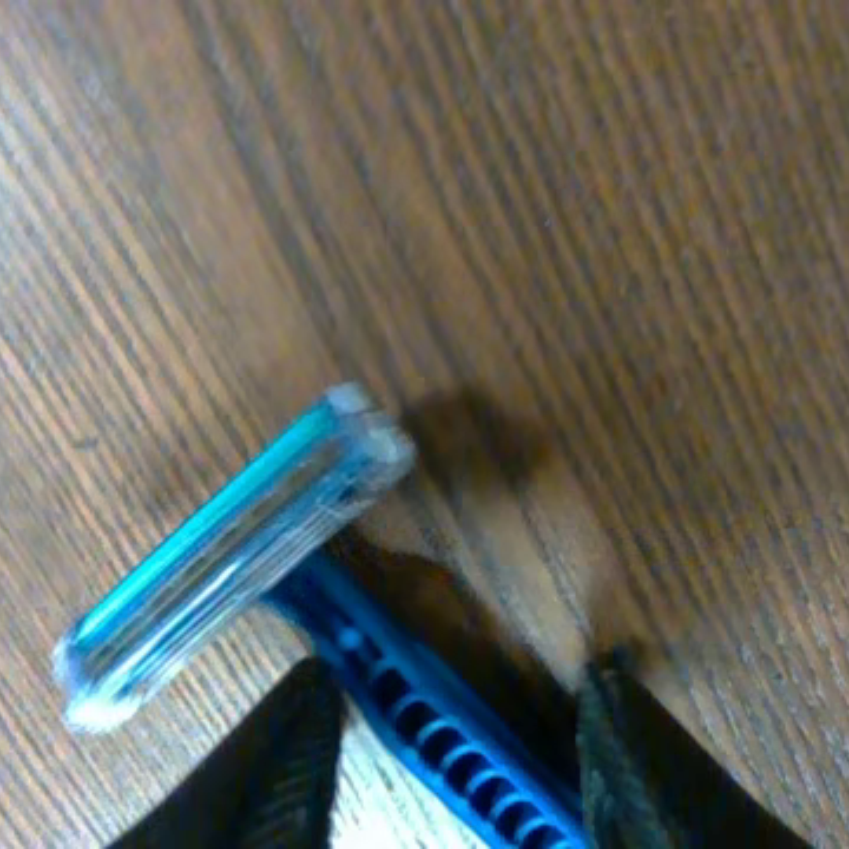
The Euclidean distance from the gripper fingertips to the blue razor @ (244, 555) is 0.03 meters.
